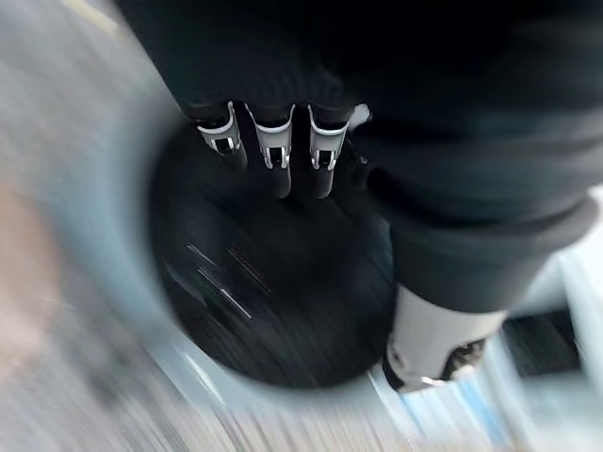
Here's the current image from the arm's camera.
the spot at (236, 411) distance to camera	60.1 cm
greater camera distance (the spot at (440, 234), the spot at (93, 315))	the spot at (93, 315)
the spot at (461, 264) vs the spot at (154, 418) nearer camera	the spot at (461, 264)
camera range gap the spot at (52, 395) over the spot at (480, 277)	34.3 cm
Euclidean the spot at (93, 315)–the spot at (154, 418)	23.9 cm
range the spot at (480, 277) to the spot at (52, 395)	63.8 cm
